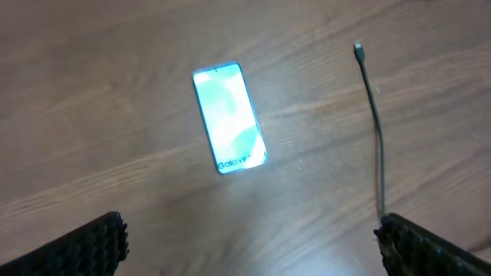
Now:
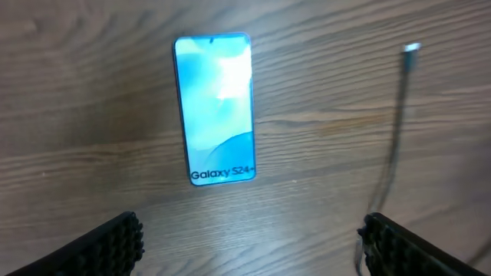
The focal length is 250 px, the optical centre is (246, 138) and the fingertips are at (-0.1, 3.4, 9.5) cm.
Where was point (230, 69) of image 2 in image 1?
[231, 85]
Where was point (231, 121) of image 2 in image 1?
[239, 120]
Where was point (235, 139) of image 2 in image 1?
[244, 132]
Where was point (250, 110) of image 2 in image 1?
[252, 109]
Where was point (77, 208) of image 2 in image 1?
[138, 207]
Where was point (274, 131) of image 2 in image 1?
[274, 124]
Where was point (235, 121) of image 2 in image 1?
[242, 119]
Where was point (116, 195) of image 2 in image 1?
[165, 192]
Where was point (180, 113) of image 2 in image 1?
[203, 122]
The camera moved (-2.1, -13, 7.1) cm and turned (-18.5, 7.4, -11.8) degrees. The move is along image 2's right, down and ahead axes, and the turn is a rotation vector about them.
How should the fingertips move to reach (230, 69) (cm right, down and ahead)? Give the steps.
Same point in image 1: (231, 85)
Lens distortion: small
Without the rotation = (231, 85) rotated by (18.5, -7.4, 11.8) degrees = (216, -16)
Shift in y = -16 - 69 = -85 px
Pixels from centre = -16 - 138 = -154 px
Depth = (focal length * move down - pixels from centre * move ahead) / shift = (250 * (-13) - (-154) * 7.1) / (-85) = (-3250 - (-1093.4)) / (-85) = -2156.6 / (-85) = 25.4 cm
Right of the camera = (x - centre x) * depth / focal length = (230 - 246) * 25.4 / 250 = -1.6 cm
Down from the camera = (y - centre y) * depth / focal length = (69 - 138) * 25.4 / 250 = -7.0 cm
From the fingertips = (right, down, depth) - fingertips = (-1.6, -7.0, 25.4) - (-0.1, 3.4, 9.5) = (-1.5, -10.4, 15.9) cm
Would the fingertips close on that exact spot? no
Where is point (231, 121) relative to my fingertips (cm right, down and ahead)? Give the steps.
Same point in image 1: (239, 120)
Lens distortion: small
Without the rotation = (239, 120) rotated by (18.5, -7.4, 11.8) degrees = (218, 29)
Shift in y = 29 - 121 = -92 px
Pixels from centre = 29 - 138 = -109 px
Depth = (focal length * move down - pixels from centre * move ahead) / shift = (250 * (-13) - (-109) * 7.1) / (-92) = (-3250 - (-773.9)) / (-92) = -2476.1 / (-92) = 26.9 cm
Right of the camera = (x - centre x) * depth / focal length = (231 - 246) * 26.9 / 250 = -1.6 cm
Down from the camera = (y - centre y) * depth / focal length = (121 - 138) * 26.9 / 250 = -1.8 cm
From the fingertips = (right, down, depth) - fingertips = (-1.6, -1.8, 26.9) - (-0.1, 3.4, 9.5) = (-1.5, -5.2, 17.4) cm
Would the fingertips close on that exact spot? no
